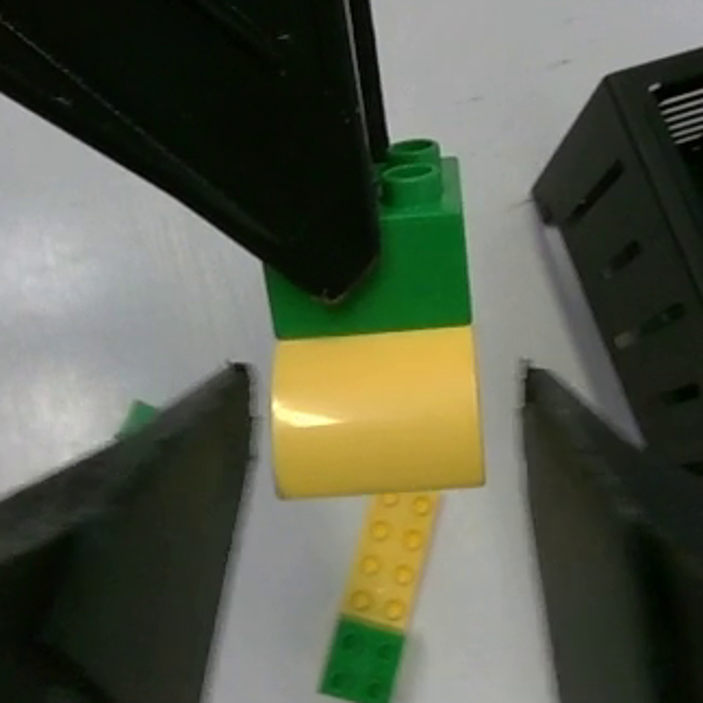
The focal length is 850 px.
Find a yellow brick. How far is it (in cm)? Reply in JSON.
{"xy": [380, 593], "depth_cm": 39.1}
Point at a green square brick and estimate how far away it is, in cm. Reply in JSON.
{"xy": [365, 652], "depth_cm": 36.6}
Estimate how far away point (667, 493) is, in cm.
8.9
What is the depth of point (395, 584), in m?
0.392
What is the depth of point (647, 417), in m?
0.391
